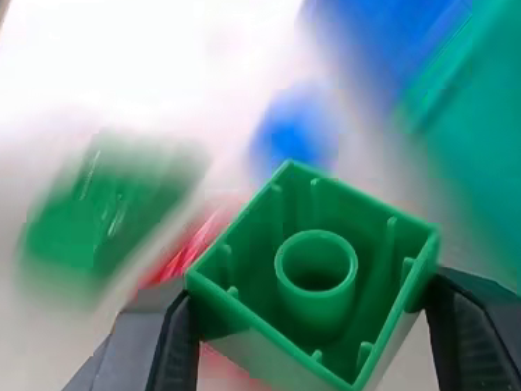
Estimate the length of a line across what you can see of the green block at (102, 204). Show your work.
Physical size ≈ 3.3 cm
Endpoints: (71, 176), (142, 240)
Apparent size = √((142 − 71)² + (240 − 176)²) = 96 px
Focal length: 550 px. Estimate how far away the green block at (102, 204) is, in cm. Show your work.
Distance from the camera = focal length × physical size / apparent size = 550 × 3.3 / 96 = 18.9 cm
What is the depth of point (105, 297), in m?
0.174
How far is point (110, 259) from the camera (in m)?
0.175
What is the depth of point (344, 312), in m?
0.094
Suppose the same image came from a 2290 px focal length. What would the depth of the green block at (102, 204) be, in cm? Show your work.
Distance from the camera = focal length × physical size / apparent size = 2290 × 3.3 / 96 = 78.7 cm
